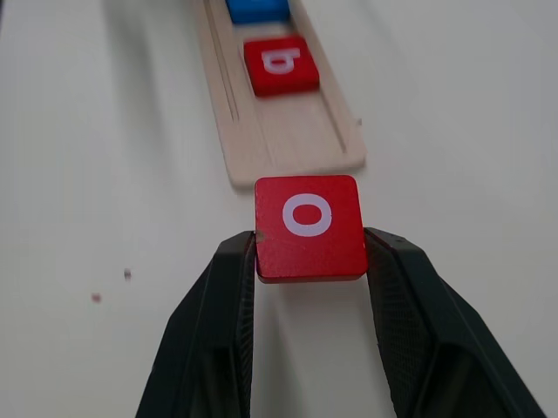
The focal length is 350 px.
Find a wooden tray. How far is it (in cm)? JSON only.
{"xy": [297, 134], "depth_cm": 15.5}
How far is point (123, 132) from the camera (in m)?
0.15
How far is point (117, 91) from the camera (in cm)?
16.0
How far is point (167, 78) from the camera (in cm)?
16.6
